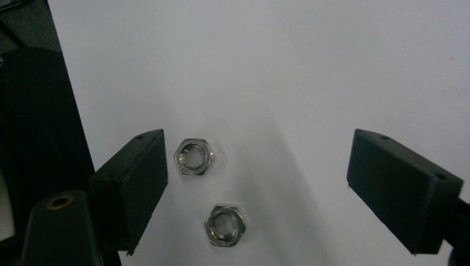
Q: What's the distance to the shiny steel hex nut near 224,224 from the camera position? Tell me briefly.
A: Maybe 5.4 inches.
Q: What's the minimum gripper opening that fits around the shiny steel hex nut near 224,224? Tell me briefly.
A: roughly 0.9 inches
